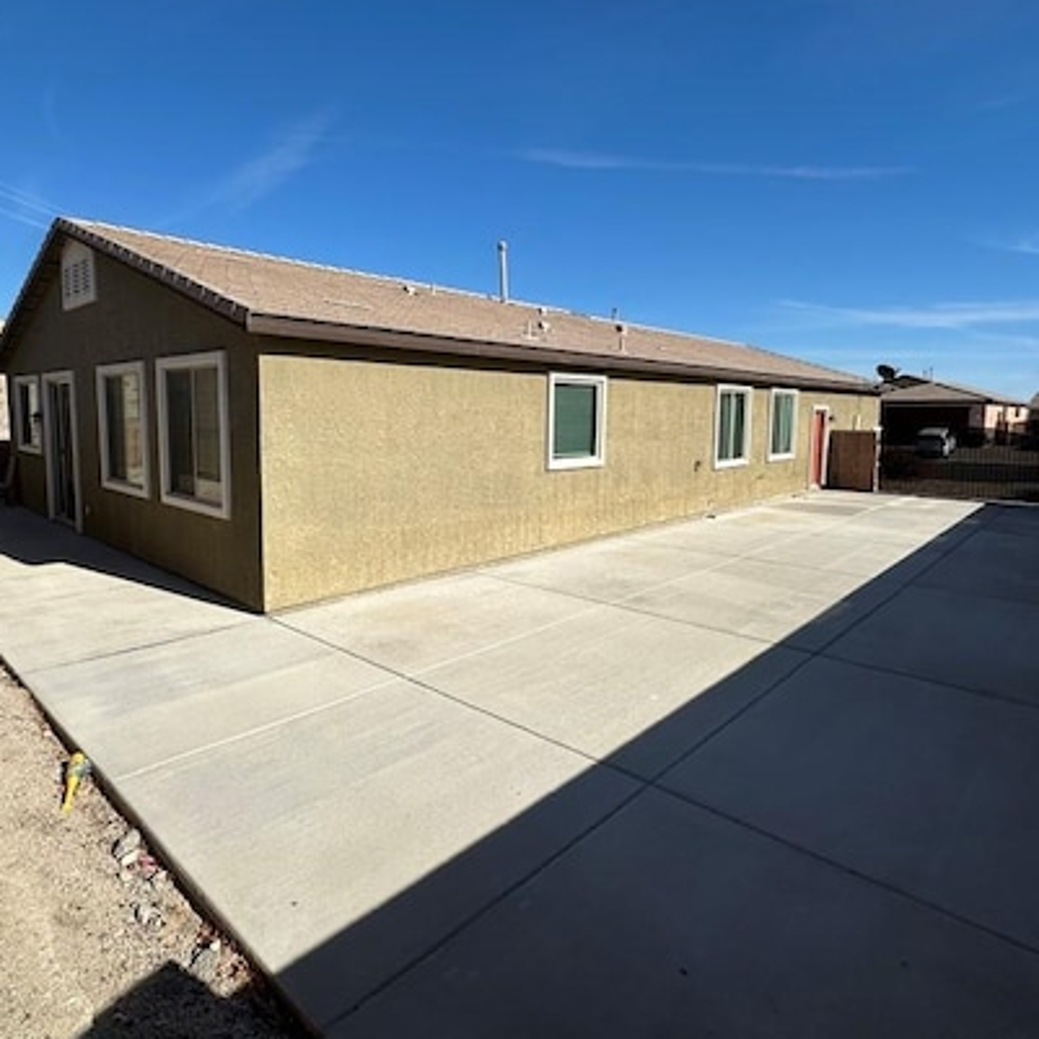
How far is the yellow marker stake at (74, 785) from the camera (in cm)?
373.1
